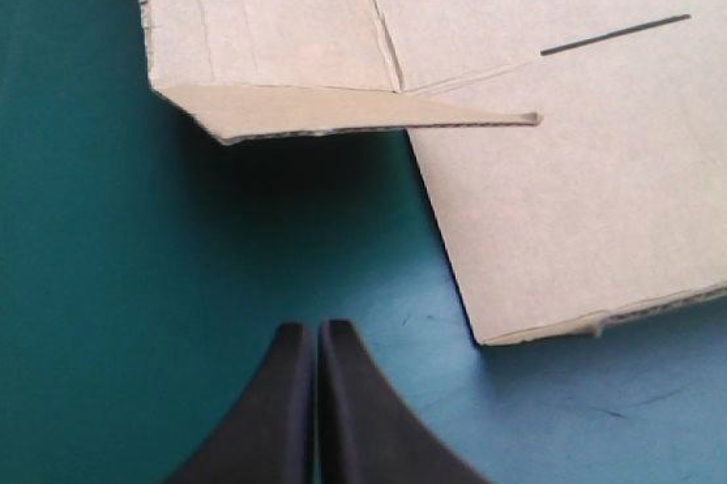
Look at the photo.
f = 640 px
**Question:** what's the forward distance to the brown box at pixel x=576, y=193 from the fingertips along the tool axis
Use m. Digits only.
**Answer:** 0.111

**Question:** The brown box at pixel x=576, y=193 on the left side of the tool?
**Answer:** nope

